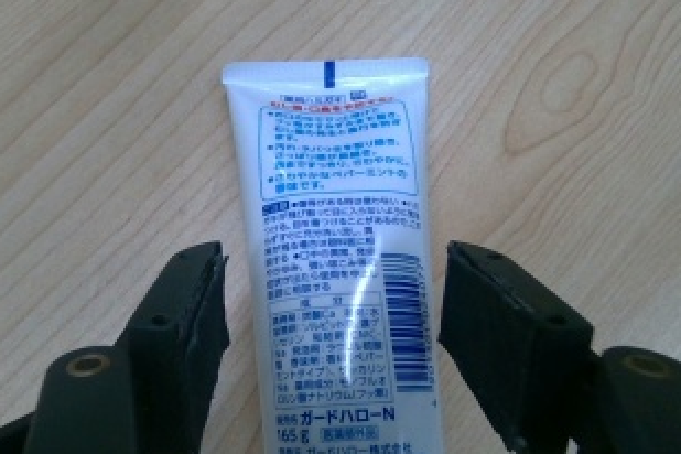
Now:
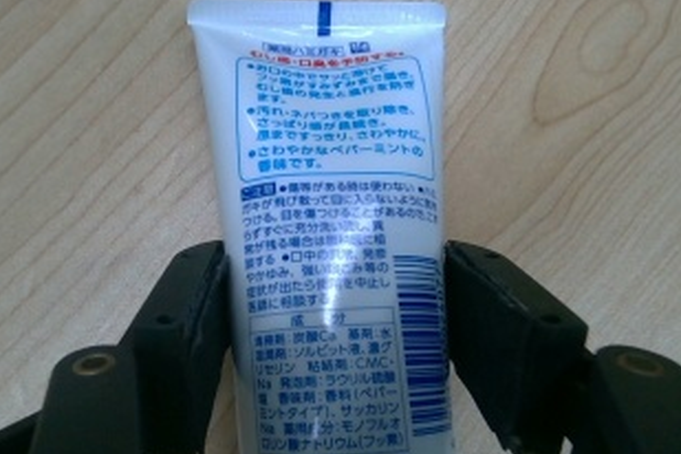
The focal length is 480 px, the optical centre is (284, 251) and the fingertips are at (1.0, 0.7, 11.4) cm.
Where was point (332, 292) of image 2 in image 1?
[332, 281]
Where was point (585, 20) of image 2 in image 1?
[544, 71]
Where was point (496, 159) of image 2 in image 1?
[475, 183]
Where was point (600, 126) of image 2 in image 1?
[562, 154]
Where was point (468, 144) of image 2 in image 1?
[451, 171]
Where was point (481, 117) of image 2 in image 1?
[461, 150]
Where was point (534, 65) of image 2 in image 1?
[504, 106]
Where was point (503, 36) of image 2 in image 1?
[477, 85]
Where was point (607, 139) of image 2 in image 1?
[568, 165]
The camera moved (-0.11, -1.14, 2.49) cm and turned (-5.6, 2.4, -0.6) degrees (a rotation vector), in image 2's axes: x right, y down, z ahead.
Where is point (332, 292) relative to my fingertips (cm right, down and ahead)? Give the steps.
In image 1: (332, 281)
Lens distortion: small
Without the rotation = (332, 281) rotated by (5.6, -2.4, 0.6) degrees = (312, 234)
Shift in y = 234 − 292 = -58 px
Pixels from centre = 234 − 251 = -17 px
Depth = (focal length × move down − pixels from centre × move ahead) / shift = (480 × (-1.14) − (-17) × 2.49) / (-58) = (-547.2 − (-42.33)) / (-58) = -504.87 / (-58) = 8.7 cm
Right of the camera = (x − centre x) × depth / focal length = (332 − 284) × 8.7 / 480 = 0.9 cm
Down from the camera = (y − centre y) × depth / focal length = (292 − 251) × 8.7 / 480 = 0.7 cm
Offset = (right, down, depth) − fingertips = (0.9, 0.7, 8.7) − (1.0, 0.7, 11.4) = (-0.1, 0.0, -2.7) cm
Between the fingers? maybe
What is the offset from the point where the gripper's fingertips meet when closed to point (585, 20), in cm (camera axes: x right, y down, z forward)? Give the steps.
In image 1: (544, 71)
Lens distortion: small
Without the rotation = (544, 71) rotated by (5.6, -2.4, 0.6) degrees = (531, 23)
Shift in x = 531 − 585 = -54 px
Pixels from centre = 531 − 284 = 247 px
Depth = (focal length × move right − pixels from centre × move ahead) / shift = (480 × (-0.11) − 247 × 2.49) / (-54) = (-52.8 − 615.03) / (-54) = -667.83 / (-54) = 12.4 cm
Right of the camera = (x − centre x) × depth / focal length = (585 − 284) × 12.4 / 480 = 7.8 cm
Down from the camera = (y − centre y) × depth / focal length = (20 − 251) × 12.4 / 480 = -6.0 cm
Offset = (right, down, depth) − fingertips = (7.8, -6.0, 12.4) − (1.0, 0.7, 11.4) = (6.8, -6.7, 1.0) cm
Between the fingers? no
